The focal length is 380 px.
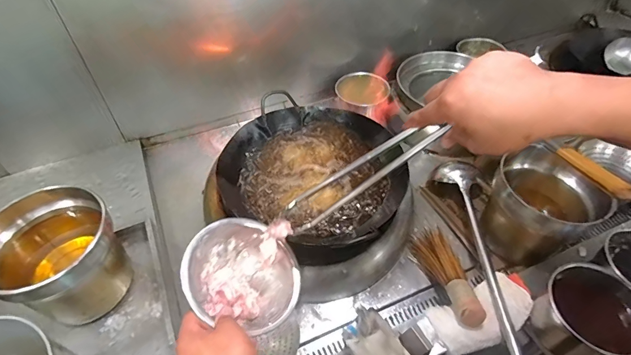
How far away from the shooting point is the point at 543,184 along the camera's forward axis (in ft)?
3.16

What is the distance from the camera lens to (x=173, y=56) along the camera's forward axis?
1.07 meters

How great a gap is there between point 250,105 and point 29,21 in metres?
0.60

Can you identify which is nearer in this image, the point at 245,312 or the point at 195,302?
the point at 195,302

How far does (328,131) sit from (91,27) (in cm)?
64.2

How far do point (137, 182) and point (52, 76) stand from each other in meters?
0.34

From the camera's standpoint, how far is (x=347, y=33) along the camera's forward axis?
4.030ft

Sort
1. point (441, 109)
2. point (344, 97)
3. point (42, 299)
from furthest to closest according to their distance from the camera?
point (344, 97) > point (42, 299) > point (441, 109)

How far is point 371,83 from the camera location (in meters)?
1.26

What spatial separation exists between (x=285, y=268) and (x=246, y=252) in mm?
74

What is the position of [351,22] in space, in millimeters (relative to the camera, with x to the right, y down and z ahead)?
(116, -503, 1219)

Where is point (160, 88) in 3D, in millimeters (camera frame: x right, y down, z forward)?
(-459, -264, 1117)

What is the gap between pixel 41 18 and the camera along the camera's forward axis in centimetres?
88.1

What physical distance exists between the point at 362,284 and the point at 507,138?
23.64 inches

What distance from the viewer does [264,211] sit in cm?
85.7

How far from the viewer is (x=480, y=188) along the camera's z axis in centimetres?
109.6

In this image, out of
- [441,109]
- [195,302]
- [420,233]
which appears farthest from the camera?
[420,233]

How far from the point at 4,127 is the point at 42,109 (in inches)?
3.92

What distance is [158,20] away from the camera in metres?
0.99

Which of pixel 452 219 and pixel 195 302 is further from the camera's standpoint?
pixel 452 219

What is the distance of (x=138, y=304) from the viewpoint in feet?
2.68

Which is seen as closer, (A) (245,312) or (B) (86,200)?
(A) (245,312)

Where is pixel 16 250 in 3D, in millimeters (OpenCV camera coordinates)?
(-569, 139, 715)
